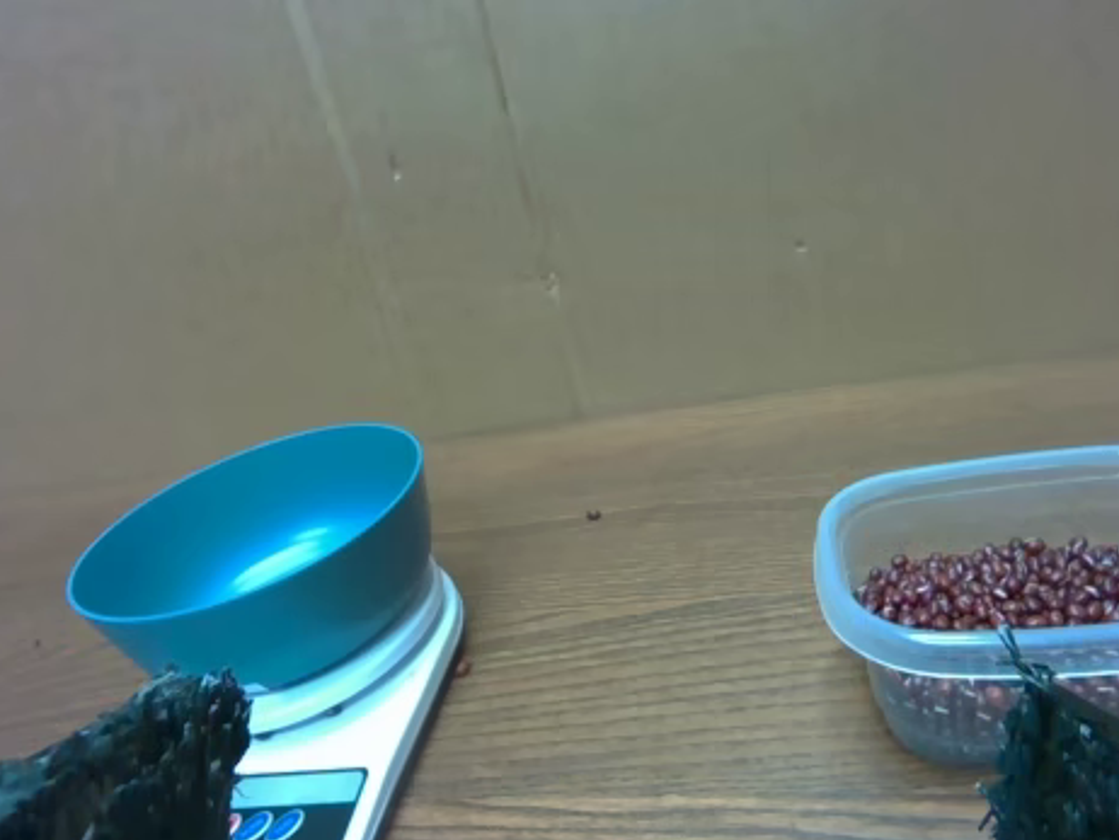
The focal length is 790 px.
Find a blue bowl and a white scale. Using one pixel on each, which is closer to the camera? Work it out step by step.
Blue bowl: at (236, 606), depth ≈ 31.0 cm
White scale: at (337, 725), depth ≈ 34.8 cm
Comparison: 31.0 < 34.8
Closer: blue bowl
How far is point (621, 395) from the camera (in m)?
0.645
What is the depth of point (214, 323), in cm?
67.6
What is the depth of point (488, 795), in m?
0.326
